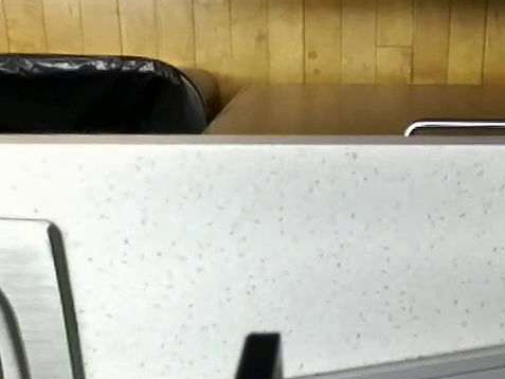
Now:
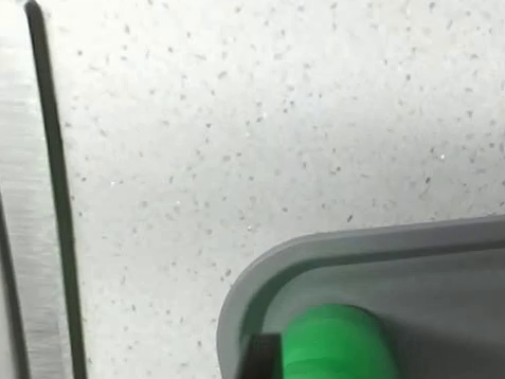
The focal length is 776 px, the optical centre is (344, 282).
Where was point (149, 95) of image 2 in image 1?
[144, 286]
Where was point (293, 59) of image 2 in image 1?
[253, 256]
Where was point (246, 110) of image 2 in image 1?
[218, 293]
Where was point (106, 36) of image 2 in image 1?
[110, 246]
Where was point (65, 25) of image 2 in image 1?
[78, 241]
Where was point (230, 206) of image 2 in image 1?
[208, 362]
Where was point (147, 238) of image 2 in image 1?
out of view
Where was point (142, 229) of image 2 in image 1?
out of view
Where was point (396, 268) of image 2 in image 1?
out of view
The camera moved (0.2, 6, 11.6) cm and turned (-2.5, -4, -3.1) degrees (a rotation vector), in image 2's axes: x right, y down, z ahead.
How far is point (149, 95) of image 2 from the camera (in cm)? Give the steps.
In image 1: (144, 286)
Lens distortion: small
With the camera's turn undone = (144, 286) rotated by (2.5, 4, 3.1) degrees = (202, 243)
Parallax in y = 243 - 95 = 148 px
Pixels from centre = 243 - 282 = -39 px
Depth = (focal length * move down - pixels from centre * move ahead) / parallax = (776 * 6 - (-39) * 11.6) / 148 = (4656 - (-452.4)) / 148 = 5108.4 / 148 = 34.5 cm
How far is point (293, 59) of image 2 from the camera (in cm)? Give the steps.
In image 1: (253, 256)
Lens distortion: small
With the camera's turn undone = (253, 256) rotated by (2.5, 4, 3.1) degrees = (310, 219)
Parallax in y = 219 - 59 = 160 px
Pixels from centre = 219 - 282 = -63 px
Depth = (focal length * move down - pixels from centre * move ahead) / parallax = (776 * 6 - (-63) * 11.6) / 160 = (4656 - (-730.8)) / 160 = 5386.8 / 160 = 33.7 cm
